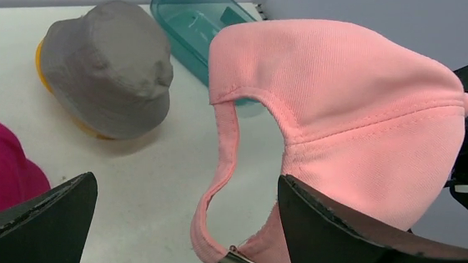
Depth estimate for the pink cap at 369,112, please. 16.6 cm
The grey brim is on the left or the right of the end effector? left
is the pink cap at 369,112 more right than the gripper fingers
Yes or no? yes
How far to go forward till I'm level with the grey brim? 30.0 cm
